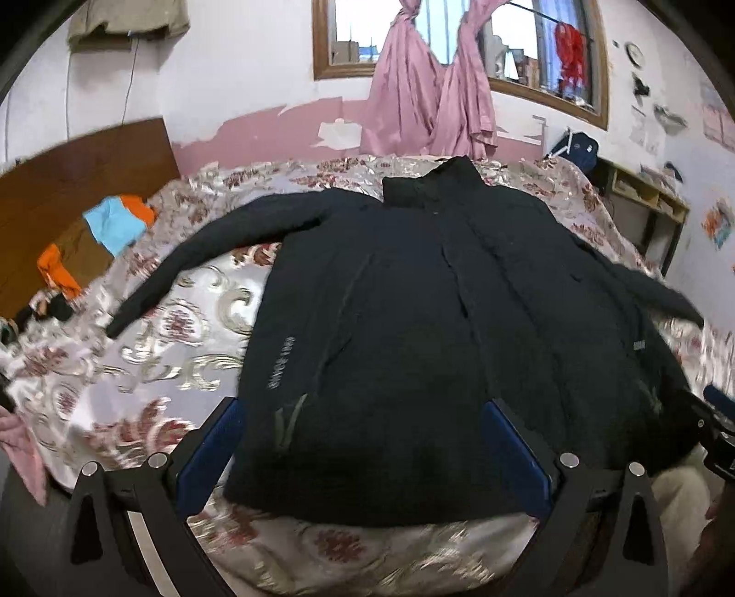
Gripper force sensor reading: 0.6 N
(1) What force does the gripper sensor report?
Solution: The gripper force sensor reports 0.6 N.
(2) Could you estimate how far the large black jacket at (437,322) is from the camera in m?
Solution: Depth: 0.251 meters.
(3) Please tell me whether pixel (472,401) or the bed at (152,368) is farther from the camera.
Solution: I'd go with the bed at (152,368).
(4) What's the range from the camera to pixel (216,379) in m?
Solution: Looks like 0.265 meters.
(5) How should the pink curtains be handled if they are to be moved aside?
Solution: Grasp the fabric gently and avoid tugging
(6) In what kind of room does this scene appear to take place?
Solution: A bedroom
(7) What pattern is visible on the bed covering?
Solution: Floral motifs with ornate scrolls
